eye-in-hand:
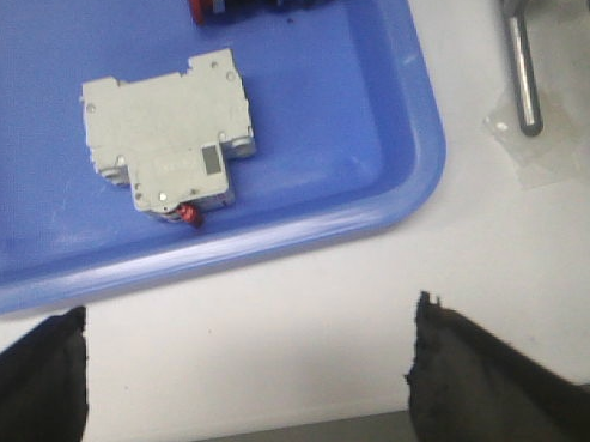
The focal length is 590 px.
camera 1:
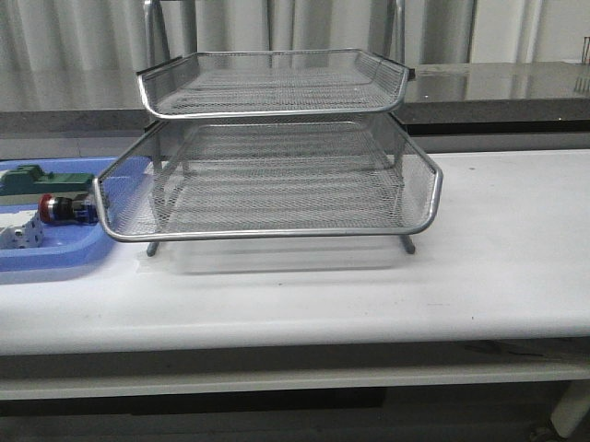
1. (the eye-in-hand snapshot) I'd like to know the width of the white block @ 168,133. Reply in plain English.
My estimate is 7.5 cm.
